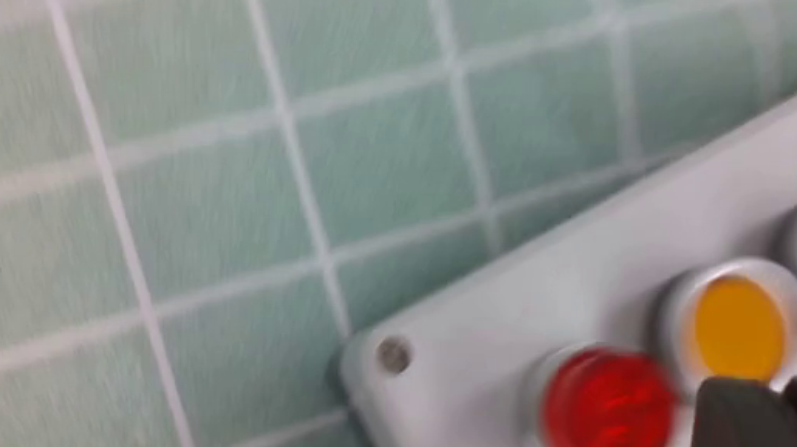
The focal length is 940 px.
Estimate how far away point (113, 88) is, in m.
0.247
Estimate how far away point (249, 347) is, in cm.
24.9
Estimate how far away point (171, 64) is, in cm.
25.0
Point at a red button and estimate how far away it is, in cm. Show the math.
Location: (610, 401)
Edge pixels: (541, 407), (672, 422)
Span in pixels = sqrt((672 - 541)^2 + (422 - 407)^2) = 132 px
Real span ≈ 2.5 cm
Distance from the camera = focal length * real span / span in pixels = 940 * 2.5 / 132 = 17.8 cm
